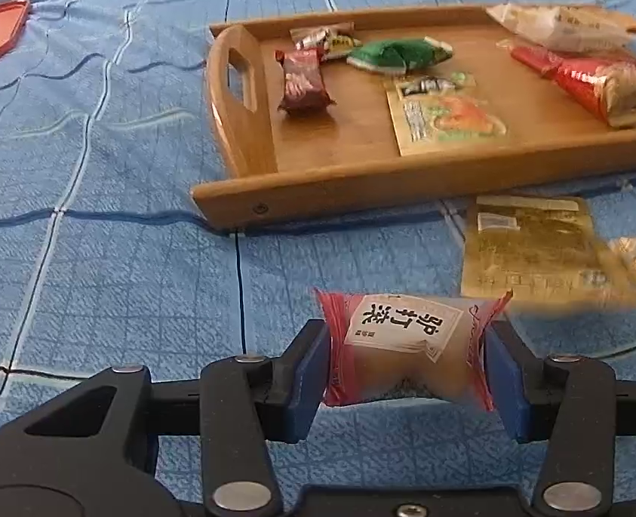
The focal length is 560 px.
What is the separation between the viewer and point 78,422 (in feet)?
0.29

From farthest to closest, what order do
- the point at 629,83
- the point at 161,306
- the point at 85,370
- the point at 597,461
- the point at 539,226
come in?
1. the point at 629,83
2. the point at 539,226
3. the point at 161,306
4. the point at 85,370
5. the point at 597,461

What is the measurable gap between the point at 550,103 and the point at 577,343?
0.659 ft

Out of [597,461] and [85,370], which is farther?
[85,370]

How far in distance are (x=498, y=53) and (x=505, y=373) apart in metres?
0.36

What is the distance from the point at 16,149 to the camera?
353mm

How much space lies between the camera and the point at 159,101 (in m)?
0.36

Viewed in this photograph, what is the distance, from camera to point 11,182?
1.045 ft

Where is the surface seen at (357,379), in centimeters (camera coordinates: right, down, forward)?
(1.1, 3.4, 15.7)

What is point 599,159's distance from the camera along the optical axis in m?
0.28

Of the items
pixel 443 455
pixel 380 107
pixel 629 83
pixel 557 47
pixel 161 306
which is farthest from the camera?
pixel 557 47

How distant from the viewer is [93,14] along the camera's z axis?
0.55 meters

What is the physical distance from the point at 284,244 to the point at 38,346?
12.4cm

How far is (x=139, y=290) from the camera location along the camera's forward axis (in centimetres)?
24.3

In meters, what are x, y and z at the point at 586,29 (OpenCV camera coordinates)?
(0.204, -0.176, 0.374)

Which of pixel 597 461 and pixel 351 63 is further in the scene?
pixel 351 63

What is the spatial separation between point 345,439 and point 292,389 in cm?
8.8

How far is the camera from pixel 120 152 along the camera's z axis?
1.054ft

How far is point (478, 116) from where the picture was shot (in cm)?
31.3

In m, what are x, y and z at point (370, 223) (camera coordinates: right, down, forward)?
(0.025, -0.017, 0.275)

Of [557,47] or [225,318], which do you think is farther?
[557,47]

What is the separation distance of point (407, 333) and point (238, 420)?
79 mm

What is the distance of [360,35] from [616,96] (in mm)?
231
